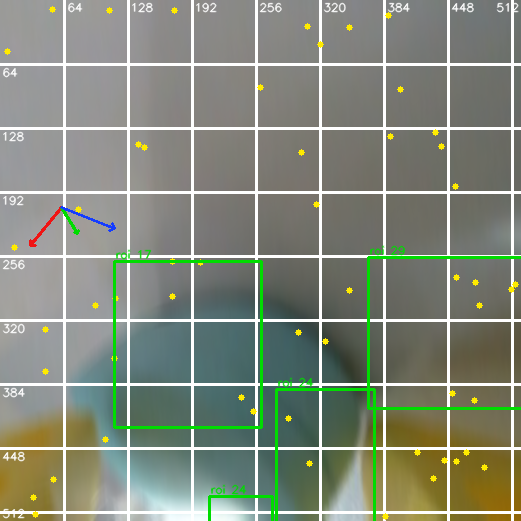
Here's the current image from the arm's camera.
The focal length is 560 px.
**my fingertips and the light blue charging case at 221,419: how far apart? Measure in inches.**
0.7 in

